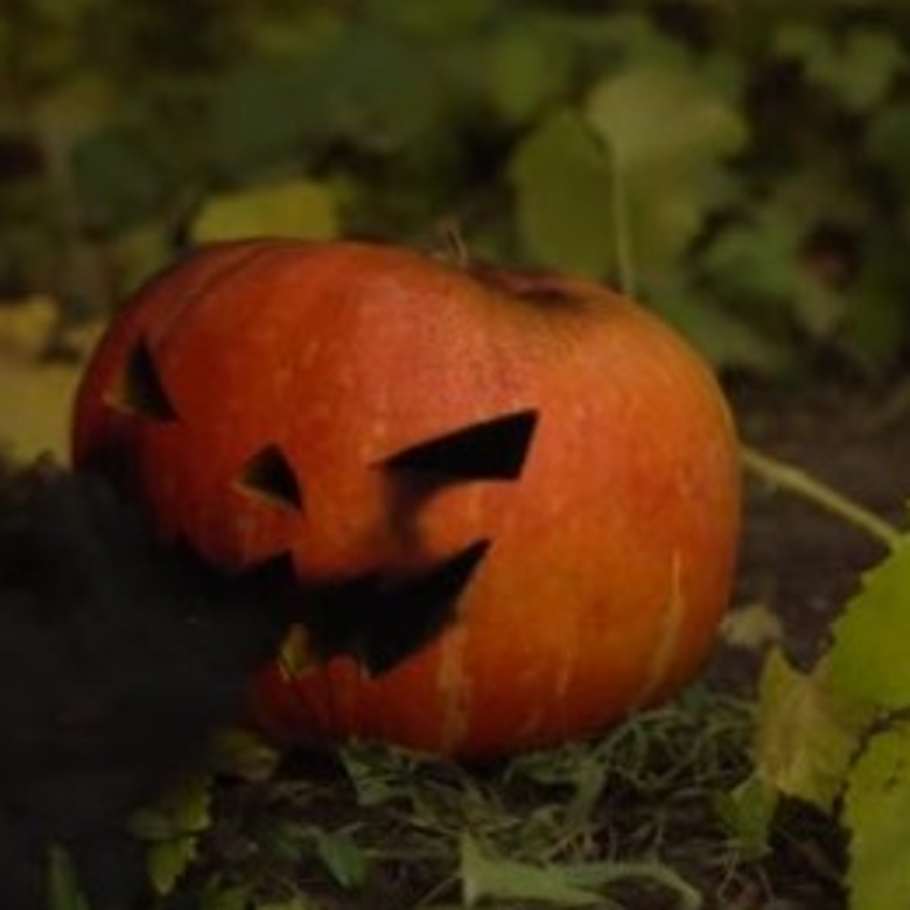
[INFO] depth of the plant stem at (x=817, y=495) (metres): 1.9
[INFO] camera-to-triangular carved eye at (x=474, y=449) distance (metres): 1.6
